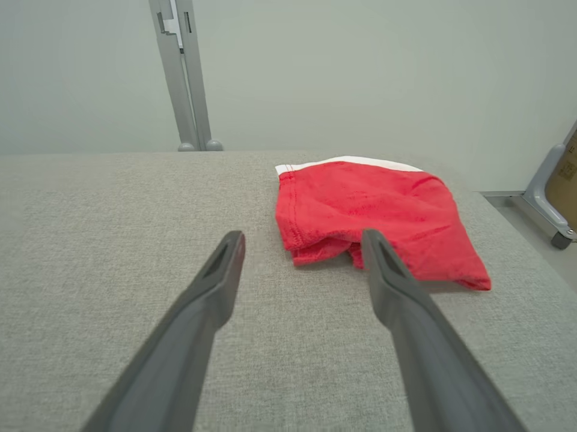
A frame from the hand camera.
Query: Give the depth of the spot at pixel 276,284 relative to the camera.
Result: 21.7 centimetres
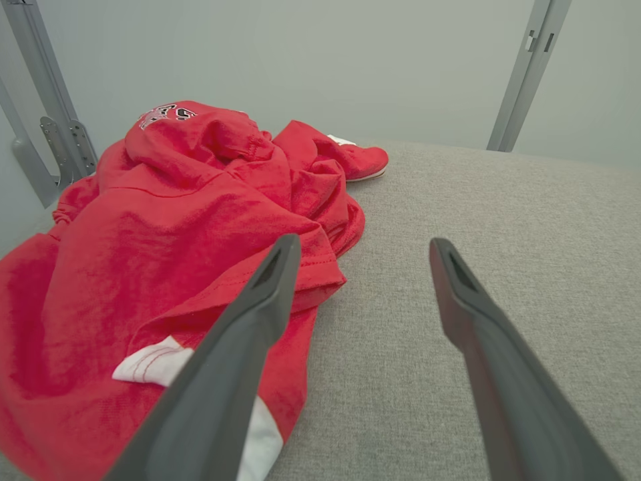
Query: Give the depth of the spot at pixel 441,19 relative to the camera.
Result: 52.5 centimetres
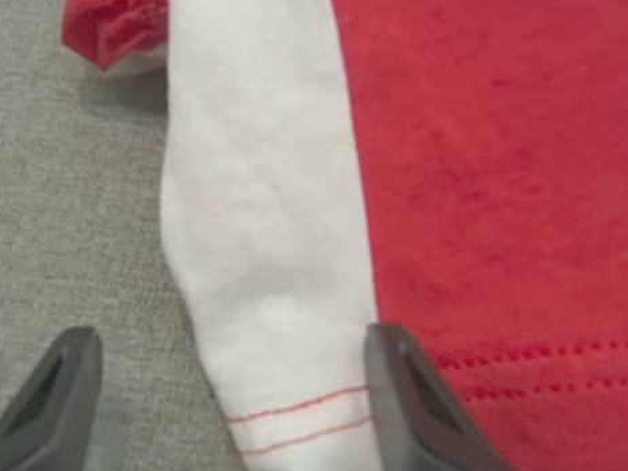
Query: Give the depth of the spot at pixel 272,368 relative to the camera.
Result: 9.6 centimetres
